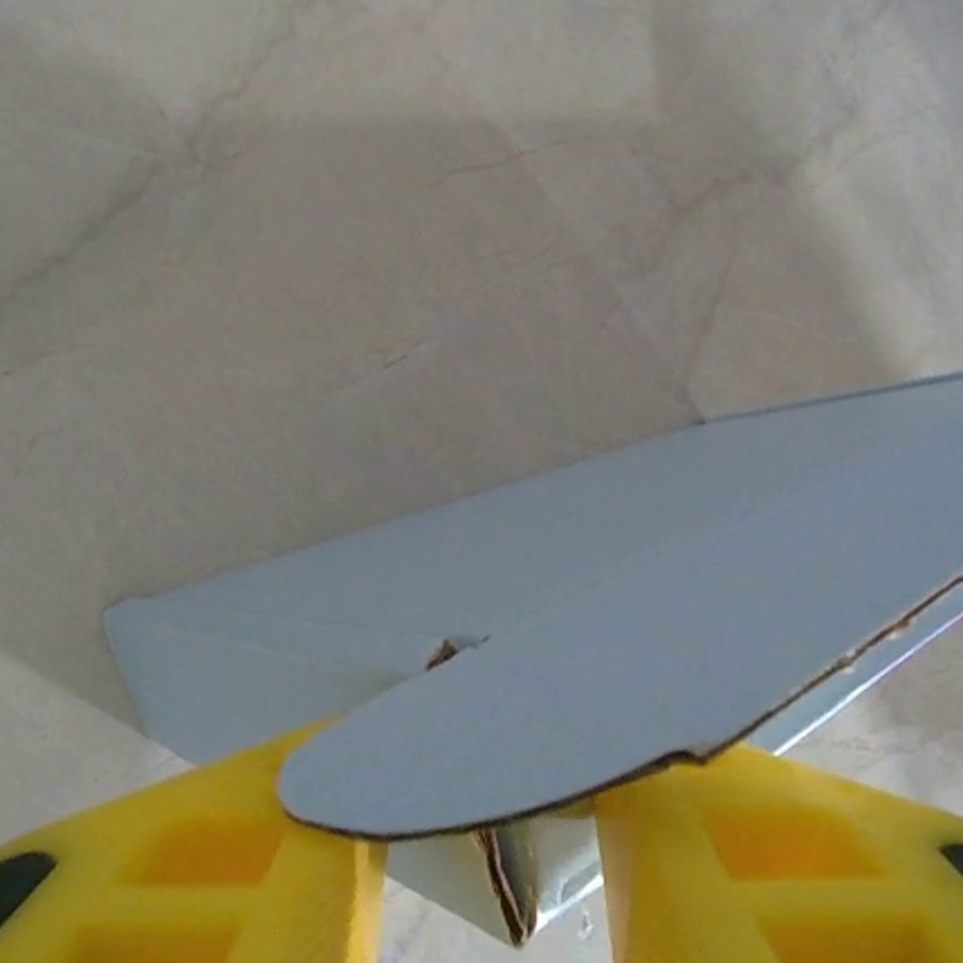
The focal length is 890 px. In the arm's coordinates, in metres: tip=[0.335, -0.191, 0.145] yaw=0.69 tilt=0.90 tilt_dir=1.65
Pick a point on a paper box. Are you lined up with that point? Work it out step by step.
Paper box: at (676, 584)
Spot straight below the gripper: (232, 715)
Gap right in the image ≈ 0.024 m
Gap up in the image ≈ 0.019 m
Image right, in the arm's axes = (cos(yaw), sin(yaw)) = (cos(0.69), sin(0.69)) = (0.771, 0.637)
Image up, in the arm's axes = (-sin(yaw), cos(yaw)) = (-0.637, 0.771)
Move = gap right × image right + gap up × image up = 0.024 × (0.771, 0.637) + 0.019 × (-0.637, 0.771) = (0.006, 0.030) m
New position = tip + move = (0.335, -0.191) + (0.006, 0.030) = (0.341, -0.161) m
Distance to move = √(0.006² + 0.030²) = 0.031 m
Lined up (within 0.02 m)? 0.031 ≥ 0.02, so no
